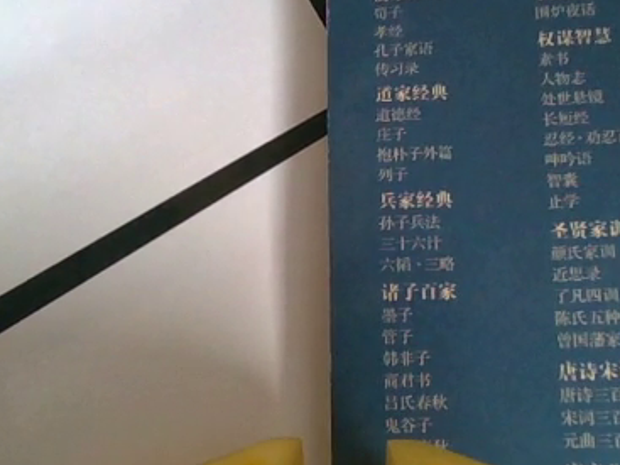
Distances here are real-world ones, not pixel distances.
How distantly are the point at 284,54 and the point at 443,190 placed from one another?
36mm

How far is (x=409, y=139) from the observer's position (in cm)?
10.1

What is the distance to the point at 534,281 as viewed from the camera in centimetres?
9.5

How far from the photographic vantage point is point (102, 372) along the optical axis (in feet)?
0.288

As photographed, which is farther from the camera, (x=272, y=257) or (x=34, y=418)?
(x=272, y=257)

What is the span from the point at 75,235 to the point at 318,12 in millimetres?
58

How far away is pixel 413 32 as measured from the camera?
10.4cm

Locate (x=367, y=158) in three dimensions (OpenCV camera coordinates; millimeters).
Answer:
(9, -11, 102)

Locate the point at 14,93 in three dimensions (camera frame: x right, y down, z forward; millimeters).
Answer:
(-39, -18, 89)

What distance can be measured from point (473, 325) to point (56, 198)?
2.36 inches

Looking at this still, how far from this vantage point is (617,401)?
0.092m

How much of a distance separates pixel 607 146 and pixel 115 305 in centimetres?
7.4

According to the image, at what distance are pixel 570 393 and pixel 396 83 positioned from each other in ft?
0.171

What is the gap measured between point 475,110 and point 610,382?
0.145ft

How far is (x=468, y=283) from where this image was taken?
97 mm

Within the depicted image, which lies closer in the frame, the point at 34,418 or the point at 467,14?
the point at 34,418

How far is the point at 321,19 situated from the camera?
0.118 m

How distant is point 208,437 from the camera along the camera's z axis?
0.093 m

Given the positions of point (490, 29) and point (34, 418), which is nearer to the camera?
point (34, 418)

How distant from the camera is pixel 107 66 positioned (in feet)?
0.314

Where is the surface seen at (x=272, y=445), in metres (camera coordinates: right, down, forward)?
(-0.005, 0.028, 0.087)
